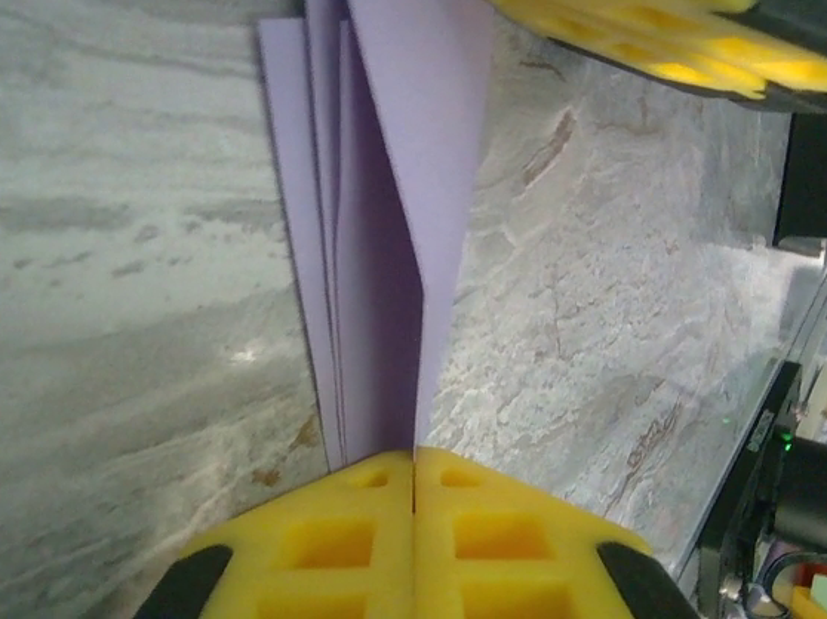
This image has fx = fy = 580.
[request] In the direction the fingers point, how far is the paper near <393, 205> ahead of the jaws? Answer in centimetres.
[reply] 1.4 centimeters.
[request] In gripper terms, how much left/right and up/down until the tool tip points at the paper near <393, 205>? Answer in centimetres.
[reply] 0.2 centimeters to the left; 4.2 centimeters up.
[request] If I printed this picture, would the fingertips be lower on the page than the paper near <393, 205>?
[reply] Yes.
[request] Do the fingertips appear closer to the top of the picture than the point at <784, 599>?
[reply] Yes.
